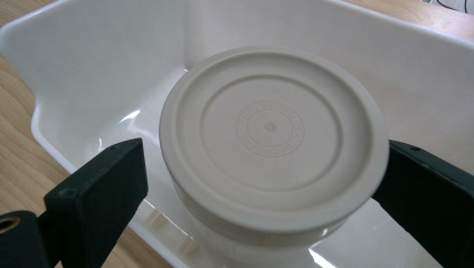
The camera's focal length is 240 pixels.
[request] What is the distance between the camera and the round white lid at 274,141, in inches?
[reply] 3.4 in.
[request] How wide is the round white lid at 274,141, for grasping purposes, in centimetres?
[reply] 7.5 cm.
